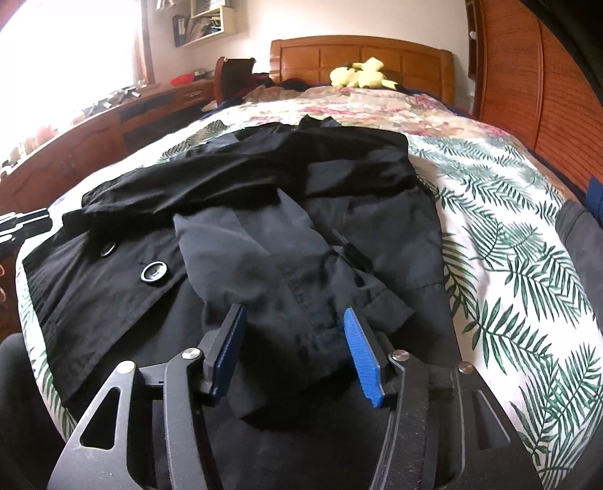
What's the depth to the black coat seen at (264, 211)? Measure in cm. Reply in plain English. The camera is separated from the black coat seen at (264, 211) by 22.4 centimetres.
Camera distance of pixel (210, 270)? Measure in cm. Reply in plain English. Pixel (210, 270) is at a depth of 15.0 centimetres.
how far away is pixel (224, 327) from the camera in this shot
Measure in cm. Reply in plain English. Along the camera's viewing axis, pixel (224, 327) is 9.4 centimetres out.
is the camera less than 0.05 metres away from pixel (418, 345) No.
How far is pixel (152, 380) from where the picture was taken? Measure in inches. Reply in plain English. Pixel (152, 380) is at a depth of 2.4 inches.
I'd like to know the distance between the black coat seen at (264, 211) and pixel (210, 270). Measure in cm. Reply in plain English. The distance of the black coat seen at (264, 211) from pixel (210, 270) is about 9.4 centimetres.
